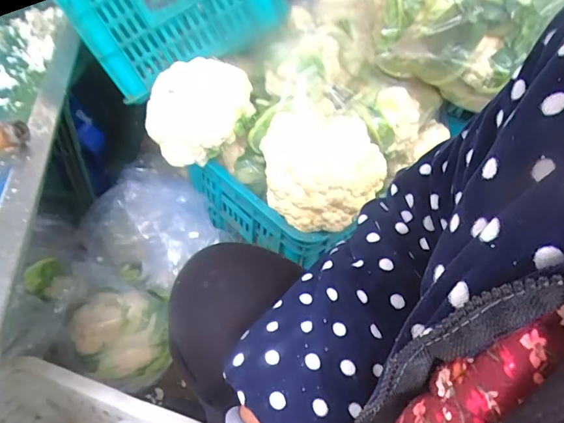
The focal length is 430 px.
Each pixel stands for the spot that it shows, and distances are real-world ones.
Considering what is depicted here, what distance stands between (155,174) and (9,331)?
1.239 feet

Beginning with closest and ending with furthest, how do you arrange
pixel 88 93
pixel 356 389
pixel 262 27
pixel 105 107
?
pixel 356 389 < pixel 262 27 < pixel 88 93 < pixel 105 107

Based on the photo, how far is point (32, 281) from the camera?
2.684ft

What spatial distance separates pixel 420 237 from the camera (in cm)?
29.6

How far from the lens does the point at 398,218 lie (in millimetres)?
307

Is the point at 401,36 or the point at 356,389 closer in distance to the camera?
the point at 356,389

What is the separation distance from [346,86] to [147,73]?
38.6cm

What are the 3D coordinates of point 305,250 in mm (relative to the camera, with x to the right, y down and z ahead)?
(35, 60, 655)

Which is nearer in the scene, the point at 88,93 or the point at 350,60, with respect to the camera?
the point at 350,60

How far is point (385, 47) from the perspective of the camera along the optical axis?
69.0 centimetres

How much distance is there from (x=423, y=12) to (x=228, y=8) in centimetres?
29.9

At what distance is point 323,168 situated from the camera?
2.031ft

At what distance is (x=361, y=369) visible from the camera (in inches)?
10.40

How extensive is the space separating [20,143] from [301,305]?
1.319 ft

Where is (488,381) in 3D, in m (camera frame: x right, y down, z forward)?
(0.068, 0.056, 0.143)

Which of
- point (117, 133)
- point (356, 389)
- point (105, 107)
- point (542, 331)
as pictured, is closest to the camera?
point (542, 331)

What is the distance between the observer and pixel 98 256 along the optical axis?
784 mm

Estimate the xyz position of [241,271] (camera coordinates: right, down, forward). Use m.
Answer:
(-0.034, 0.050, 0.363)

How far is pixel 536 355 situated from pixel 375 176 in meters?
0.503

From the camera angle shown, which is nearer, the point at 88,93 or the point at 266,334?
the point at 266,334

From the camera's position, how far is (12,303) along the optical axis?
2.131 ft

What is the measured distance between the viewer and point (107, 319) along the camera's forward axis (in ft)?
2.140

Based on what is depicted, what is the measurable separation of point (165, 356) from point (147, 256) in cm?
18.4
